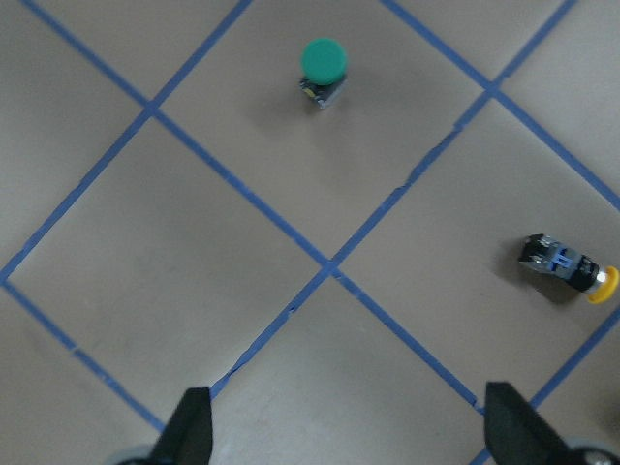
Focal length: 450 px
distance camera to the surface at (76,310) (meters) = 0.458
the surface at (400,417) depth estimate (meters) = 0.449
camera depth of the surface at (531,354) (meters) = 0.445
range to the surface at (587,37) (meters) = 0.439
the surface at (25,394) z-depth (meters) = 0.461
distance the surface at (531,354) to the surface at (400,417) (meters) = 0.144
